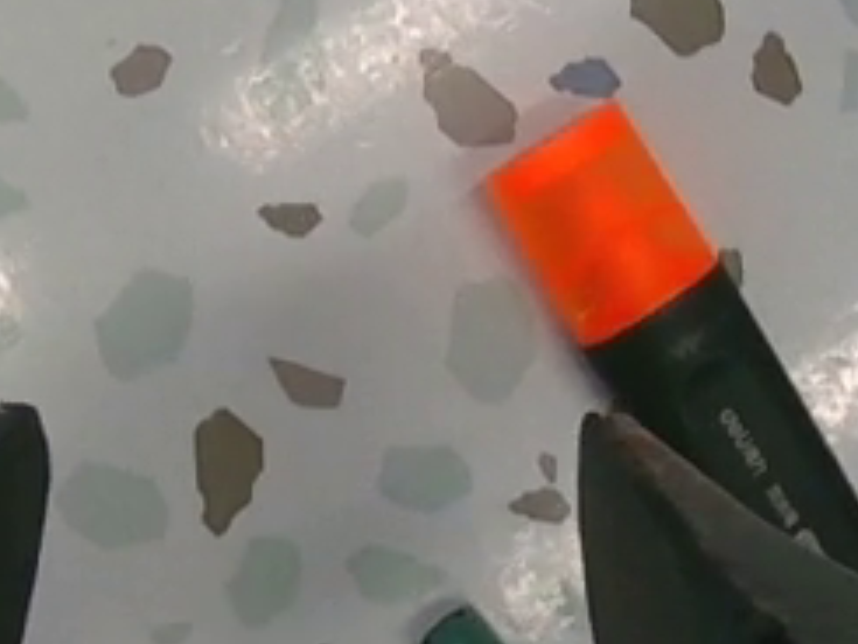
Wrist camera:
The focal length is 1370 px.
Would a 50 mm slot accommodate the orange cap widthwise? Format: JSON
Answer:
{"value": true}
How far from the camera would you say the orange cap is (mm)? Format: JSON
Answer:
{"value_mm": 220}
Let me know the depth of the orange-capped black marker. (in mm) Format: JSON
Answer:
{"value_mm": 220}
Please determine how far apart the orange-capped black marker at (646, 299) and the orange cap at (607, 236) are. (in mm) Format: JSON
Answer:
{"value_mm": 12}
